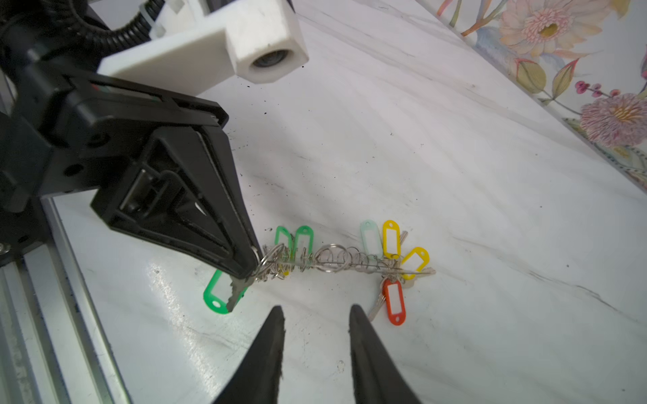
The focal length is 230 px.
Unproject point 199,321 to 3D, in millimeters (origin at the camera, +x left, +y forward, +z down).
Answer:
(123, 243, 131)

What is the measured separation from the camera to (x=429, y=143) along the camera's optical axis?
1.172 feet

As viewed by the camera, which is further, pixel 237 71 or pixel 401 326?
pixel 401 326

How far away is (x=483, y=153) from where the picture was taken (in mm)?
360

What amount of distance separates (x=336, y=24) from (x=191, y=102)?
16.02 inches

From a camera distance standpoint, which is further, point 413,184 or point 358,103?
point 358,103

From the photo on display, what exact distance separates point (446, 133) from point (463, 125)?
0.130ft

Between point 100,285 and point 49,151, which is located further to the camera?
point 100,285

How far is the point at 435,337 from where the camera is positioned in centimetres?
25.8

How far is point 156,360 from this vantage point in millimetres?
227

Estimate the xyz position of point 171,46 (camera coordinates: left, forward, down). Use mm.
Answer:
(60, 95, -57)

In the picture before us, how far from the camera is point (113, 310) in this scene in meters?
0.238

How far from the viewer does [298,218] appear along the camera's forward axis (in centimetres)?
29.3

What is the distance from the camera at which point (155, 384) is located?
22.0 cm

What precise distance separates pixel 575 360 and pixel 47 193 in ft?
1.597

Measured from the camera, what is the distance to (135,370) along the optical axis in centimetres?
22.3

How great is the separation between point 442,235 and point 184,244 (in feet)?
0.996

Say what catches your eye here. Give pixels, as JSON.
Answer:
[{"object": "green tag", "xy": [214, 300]}]
